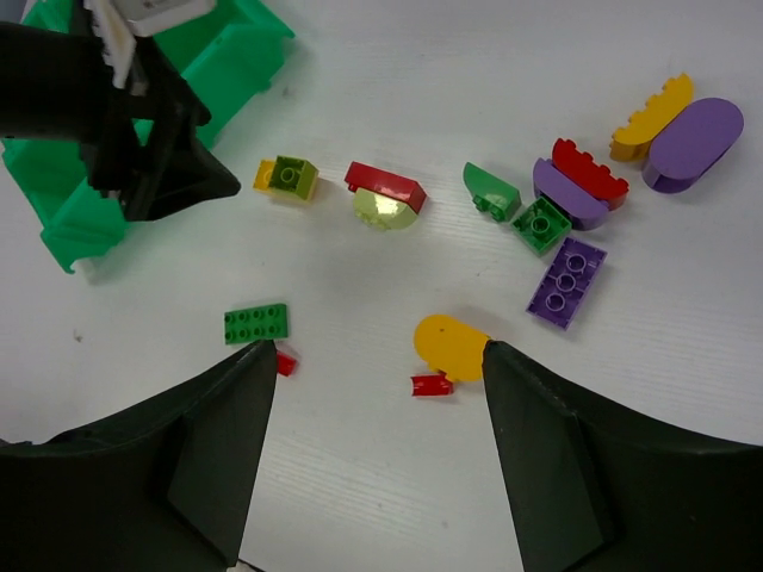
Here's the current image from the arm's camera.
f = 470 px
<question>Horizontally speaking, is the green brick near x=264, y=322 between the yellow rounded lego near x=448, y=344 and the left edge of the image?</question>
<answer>Yes.</answer>
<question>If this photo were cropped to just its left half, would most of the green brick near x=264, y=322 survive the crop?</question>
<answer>Yes.</answer>
